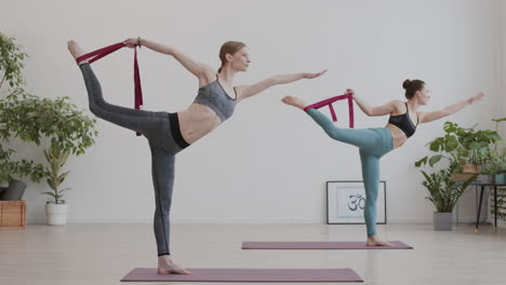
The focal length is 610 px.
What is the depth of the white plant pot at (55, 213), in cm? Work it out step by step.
Edges: (52, 202), (52, 225)
Real size ≈ 27.6 cm
Apparent size = 225 - 202 = 23 px
Depth = focal length × real size / apparent size = 610 × 27.6 / 23 = 732.0 cm
